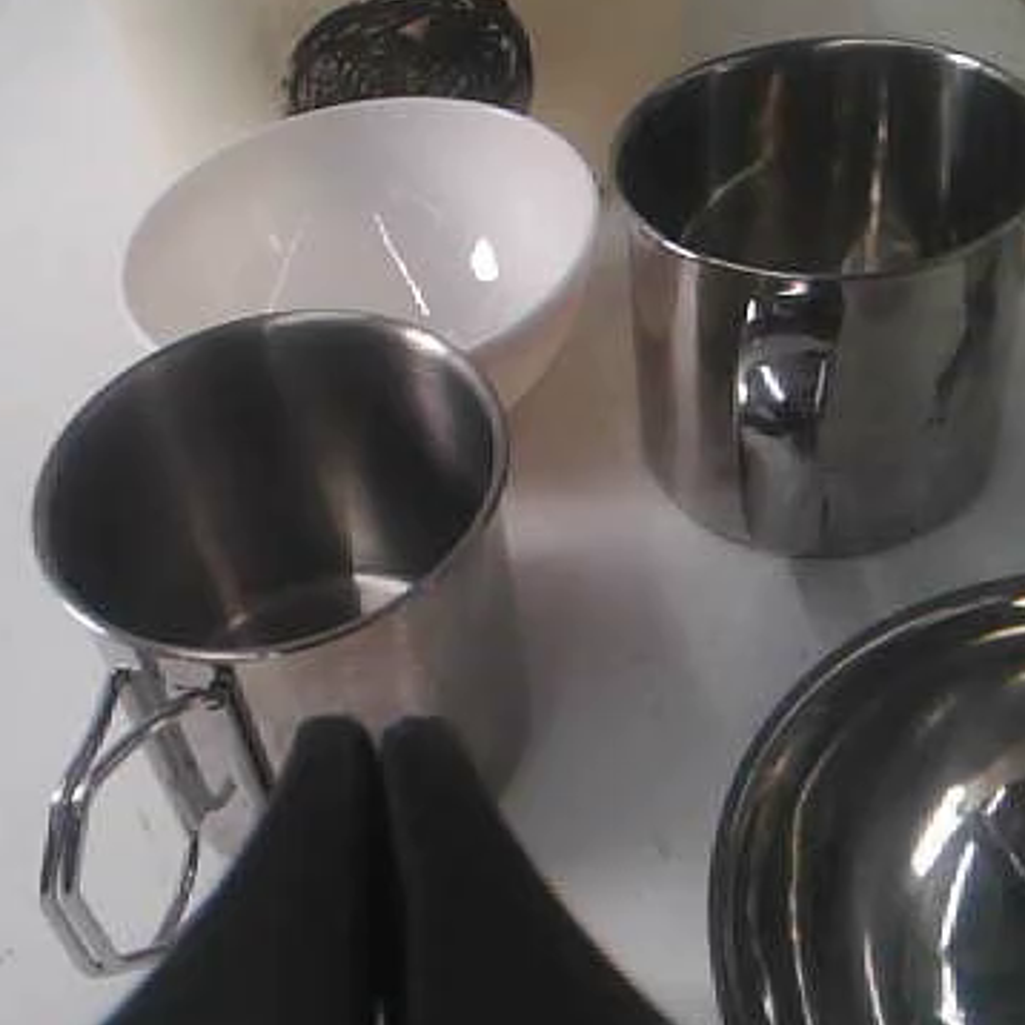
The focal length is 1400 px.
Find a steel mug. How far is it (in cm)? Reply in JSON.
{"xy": [834, 196], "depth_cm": 31.9}
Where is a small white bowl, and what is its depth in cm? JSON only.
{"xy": [439, 216], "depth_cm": 36.8}
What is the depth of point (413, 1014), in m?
0.075
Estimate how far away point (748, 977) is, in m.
0.184
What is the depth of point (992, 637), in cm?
20.7
